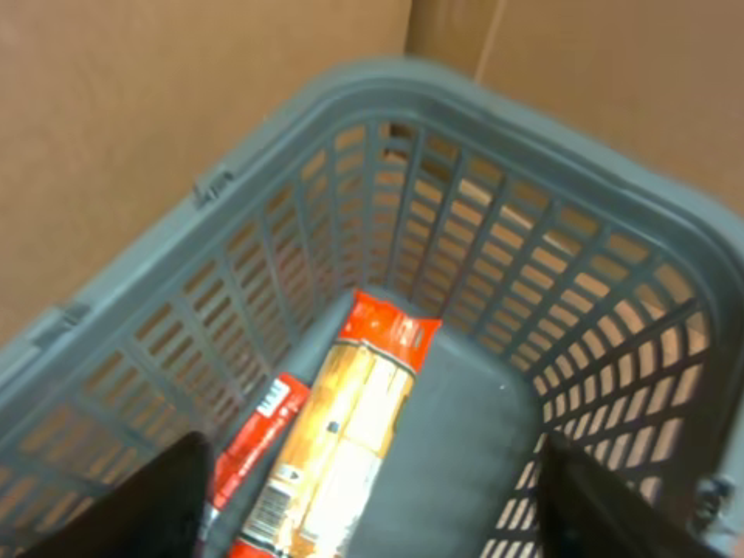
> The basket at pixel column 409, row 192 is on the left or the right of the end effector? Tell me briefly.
Hmm, right.
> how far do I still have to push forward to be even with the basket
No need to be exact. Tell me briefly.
13 in.
